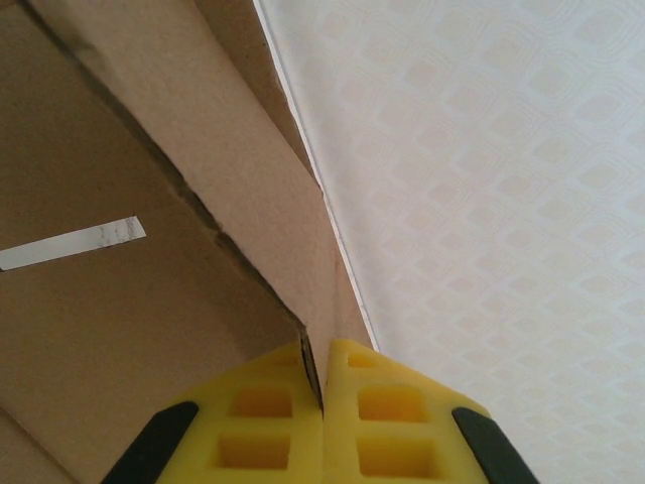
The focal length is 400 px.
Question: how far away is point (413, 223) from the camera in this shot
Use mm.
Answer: 467 millimetres.

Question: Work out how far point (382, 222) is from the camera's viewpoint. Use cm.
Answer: It's about 48.3 centimetres away.

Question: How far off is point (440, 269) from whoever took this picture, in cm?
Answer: Close to 48.8 centimetres.

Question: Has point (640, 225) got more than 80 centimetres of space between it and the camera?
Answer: no

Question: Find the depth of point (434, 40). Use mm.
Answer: 355 millimetres from the camera.

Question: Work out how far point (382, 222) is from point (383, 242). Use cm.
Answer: They're about 2.9 centimetres apart.

